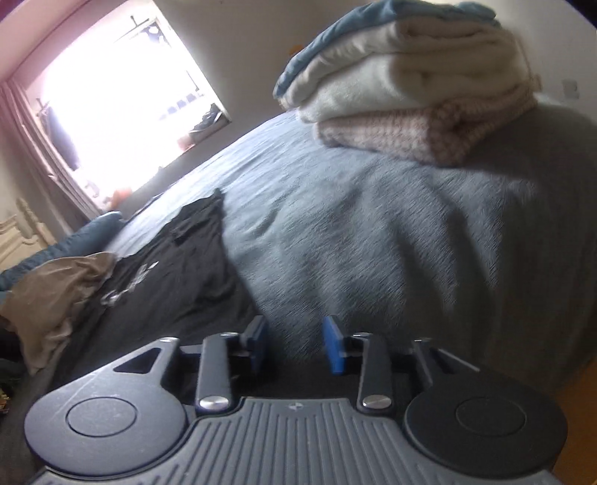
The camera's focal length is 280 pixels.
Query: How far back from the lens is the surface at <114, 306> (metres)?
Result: around 0.410m
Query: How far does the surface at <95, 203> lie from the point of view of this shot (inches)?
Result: around 77.6in
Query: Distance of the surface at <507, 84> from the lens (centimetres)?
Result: around 20.4cm
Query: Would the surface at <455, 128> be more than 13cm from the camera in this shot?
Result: yes
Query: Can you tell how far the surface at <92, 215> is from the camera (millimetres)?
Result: around 1879mm
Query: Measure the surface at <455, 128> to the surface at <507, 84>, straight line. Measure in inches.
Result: around 4.4in
